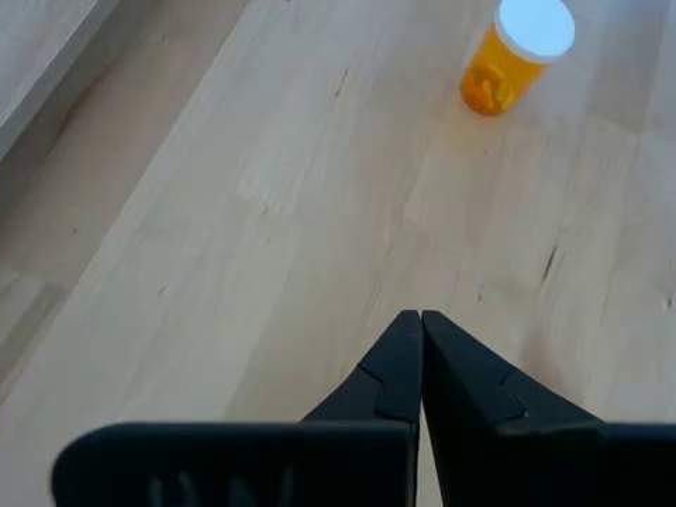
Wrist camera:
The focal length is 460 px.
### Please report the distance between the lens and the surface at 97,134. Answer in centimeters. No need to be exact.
26 cm, roughly.

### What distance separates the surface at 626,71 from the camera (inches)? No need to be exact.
Roughly 13 in from the viewpoint.

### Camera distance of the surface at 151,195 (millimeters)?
Maybe 252 mm.

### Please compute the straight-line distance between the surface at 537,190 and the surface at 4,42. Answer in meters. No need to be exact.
Approximately 0.29 m.

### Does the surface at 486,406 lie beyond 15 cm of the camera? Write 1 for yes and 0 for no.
0

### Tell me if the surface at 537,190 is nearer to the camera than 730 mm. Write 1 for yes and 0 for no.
1

